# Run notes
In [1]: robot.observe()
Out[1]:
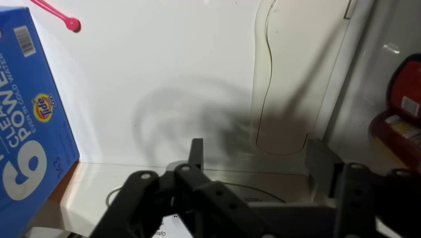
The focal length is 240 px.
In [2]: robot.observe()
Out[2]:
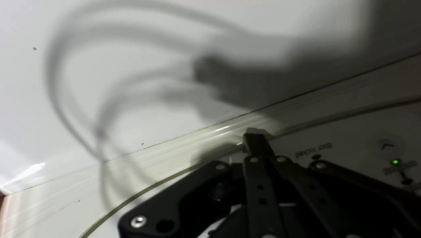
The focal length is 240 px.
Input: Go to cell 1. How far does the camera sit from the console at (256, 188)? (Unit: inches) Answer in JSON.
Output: {"answer_in": 19.4}
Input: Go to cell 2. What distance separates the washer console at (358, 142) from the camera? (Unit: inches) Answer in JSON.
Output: {"answer_in": 6.4}
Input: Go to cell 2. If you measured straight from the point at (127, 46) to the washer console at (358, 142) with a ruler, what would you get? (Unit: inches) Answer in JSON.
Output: {"answer_in": 6.5}
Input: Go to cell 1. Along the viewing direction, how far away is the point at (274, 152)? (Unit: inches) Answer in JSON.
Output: {"answer_in": 18.9}
